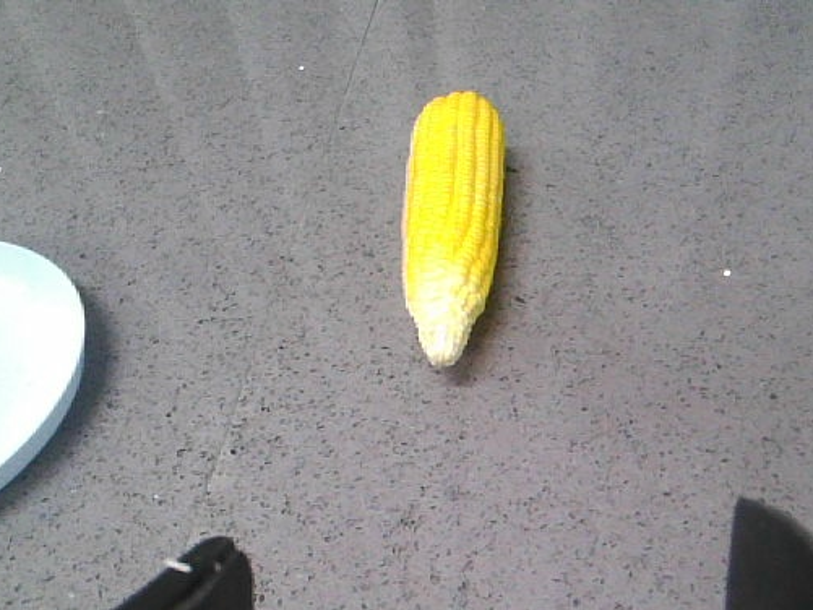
Moving the corn near (455, 171) toward the plate near (25, 315): is that a move to the left or to the right in this view?
=> Left
Looking at the gripper camera image, is the corn near (455, 171) narrower than 2 cm? Reply YES or NO.
=> NO
To get the plate near (25, 315) to the corn near (455, 171), which way does it have to go in the frame: down or up?
=> Up
